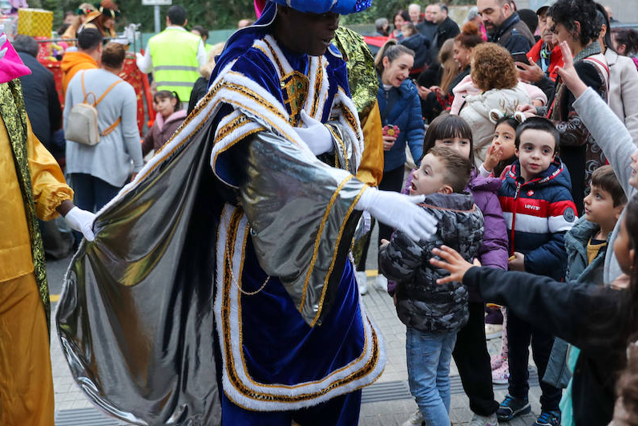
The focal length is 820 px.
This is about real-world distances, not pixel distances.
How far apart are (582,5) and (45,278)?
282 cm

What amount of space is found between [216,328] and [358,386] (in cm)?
61

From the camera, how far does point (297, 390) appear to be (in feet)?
10.4

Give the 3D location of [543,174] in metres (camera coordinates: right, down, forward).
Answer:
(1.05, -0.18, 3.76)

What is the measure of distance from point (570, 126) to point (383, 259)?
5.37 feet

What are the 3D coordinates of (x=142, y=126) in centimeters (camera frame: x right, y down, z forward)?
(-204, -101, 960)

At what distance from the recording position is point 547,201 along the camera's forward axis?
12.2ft

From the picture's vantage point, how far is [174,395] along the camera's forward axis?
11.2 ft

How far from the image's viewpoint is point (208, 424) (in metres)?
3.44

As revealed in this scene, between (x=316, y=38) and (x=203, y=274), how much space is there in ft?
3.54

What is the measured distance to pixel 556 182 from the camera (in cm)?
375

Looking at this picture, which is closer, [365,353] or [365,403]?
[365,353]

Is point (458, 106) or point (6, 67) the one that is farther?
point (458, 106)

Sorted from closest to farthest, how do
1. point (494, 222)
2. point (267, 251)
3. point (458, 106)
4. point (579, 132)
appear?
point (267, 251), point (494, 222), point (579, 132), point (458, 106)

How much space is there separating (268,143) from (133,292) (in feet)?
2.91

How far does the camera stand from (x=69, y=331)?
3.38m

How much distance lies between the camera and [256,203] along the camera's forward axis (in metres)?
2.87

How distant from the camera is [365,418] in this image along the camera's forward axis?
4019mm

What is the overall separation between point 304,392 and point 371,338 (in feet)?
1.19

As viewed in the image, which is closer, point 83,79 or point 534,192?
point 534,192

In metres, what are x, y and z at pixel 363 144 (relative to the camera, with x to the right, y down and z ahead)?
(0.19, -0.29, 3.48)

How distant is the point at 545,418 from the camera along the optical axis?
3751 millimetres

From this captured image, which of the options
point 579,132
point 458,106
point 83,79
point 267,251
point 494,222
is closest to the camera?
point 267,251
